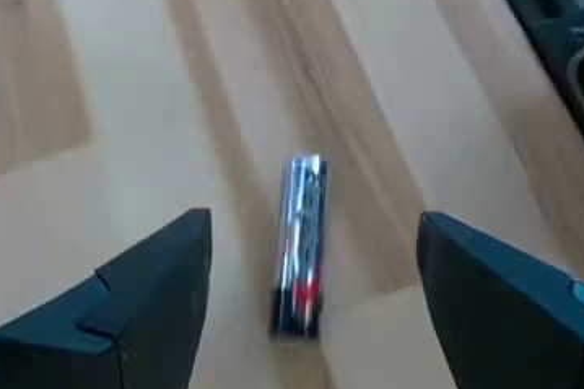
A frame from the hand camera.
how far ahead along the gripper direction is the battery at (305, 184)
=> Roughly 1.5 in ahead of the tips.
